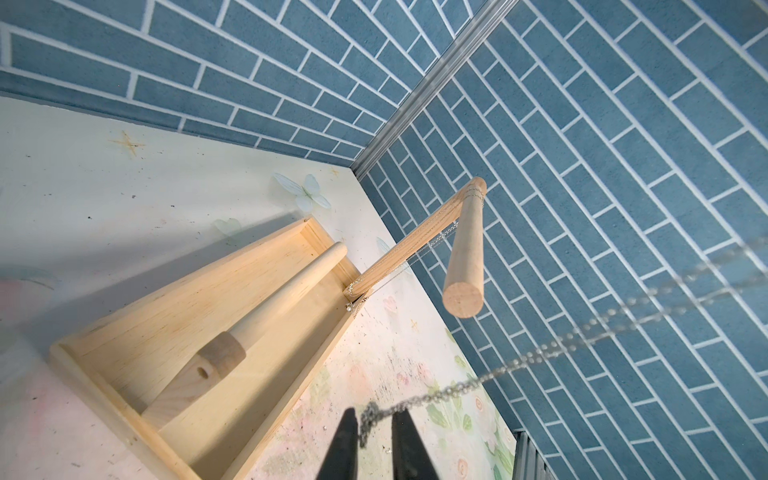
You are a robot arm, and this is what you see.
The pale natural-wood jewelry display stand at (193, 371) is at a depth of 12.8 centimeters.
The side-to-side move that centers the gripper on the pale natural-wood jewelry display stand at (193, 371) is 8.6 centimeters left.
